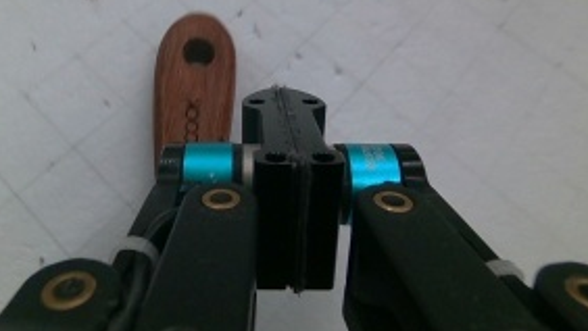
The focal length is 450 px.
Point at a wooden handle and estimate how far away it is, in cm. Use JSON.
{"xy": [194, 90], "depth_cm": 12.2}
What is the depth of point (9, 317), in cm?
5.1
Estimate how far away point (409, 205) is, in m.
0.070
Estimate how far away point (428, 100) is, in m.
0.148
